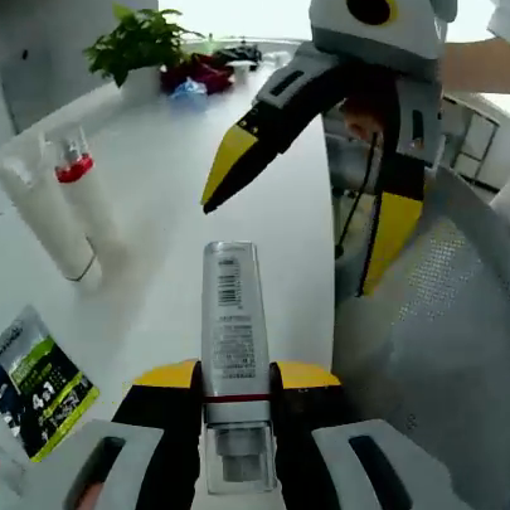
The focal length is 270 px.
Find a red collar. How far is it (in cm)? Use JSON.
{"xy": [74, 169], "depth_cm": 21.7}
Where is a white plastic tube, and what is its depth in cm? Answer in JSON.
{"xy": [45, 218], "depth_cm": 18.9}
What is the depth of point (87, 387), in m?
0.200
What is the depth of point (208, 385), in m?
0.095
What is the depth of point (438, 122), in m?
0.094
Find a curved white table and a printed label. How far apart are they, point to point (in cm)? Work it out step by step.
Curved white table: at (165, 164), depth ≈ 45.7 cm
Printed label: at (234, 321), depth ≈ 11.0 cm
Offset across the image ≈ 21.7 cm
Depth offset = 45.7 − 11.0 = 34.7 cm
Straight-line distance = √(offset across the image² + depth offset²) = √(21.7² + 34.7²) = 40.9 cm
